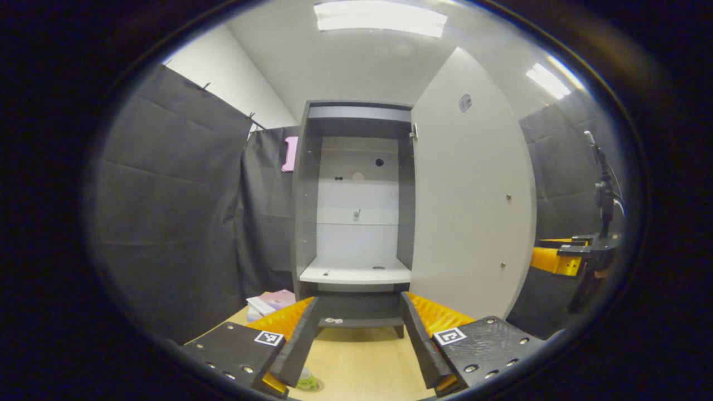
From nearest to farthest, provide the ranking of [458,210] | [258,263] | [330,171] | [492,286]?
[492,286] → [458,210] → [330,171] → [258,263]

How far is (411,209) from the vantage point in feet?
2.083

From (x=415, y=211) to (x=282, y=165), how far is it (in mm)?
1022

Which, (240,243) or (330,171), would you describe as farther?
(240,243)

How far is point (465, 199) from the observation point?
30.8 centimetres

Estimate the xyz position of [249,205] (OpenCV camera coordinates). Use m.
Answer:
(-0.727, 0.018, 1.078)

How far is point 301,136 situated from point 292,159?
2.558 ft

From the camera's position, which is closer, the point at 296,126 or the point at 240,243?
the point at 240,243

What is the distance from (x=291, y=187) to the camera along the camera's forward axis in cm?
116.0

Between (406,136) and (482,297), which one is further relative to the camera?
(406,136)

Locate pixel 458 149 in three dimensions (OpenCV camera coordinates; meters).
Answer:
(0.226, -0.132, 0.326)

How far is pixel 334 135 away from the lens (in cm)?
79.9

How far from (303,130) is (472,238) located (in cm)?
56.2

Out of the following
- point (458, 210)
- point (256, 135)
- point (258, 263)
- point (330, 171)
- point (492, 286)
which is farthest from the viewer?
point (256, 135)

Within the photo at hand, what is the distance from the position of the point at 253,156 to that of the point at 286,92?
1.714 metres

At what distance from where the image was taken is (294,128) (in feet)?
4.278

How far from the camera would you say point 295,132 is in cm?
129.5

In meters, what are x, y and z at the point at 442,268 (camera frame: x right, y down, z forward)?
(0.203, 0.174, 0.354)

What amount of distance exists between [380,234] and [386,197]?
19.9cm

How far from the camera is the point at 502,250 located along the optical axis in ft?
0.642

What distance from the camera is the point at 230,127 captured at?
39.98 inches

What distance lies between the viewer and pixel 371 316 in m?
0.540

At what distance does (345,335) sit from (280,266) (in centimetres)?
67.0
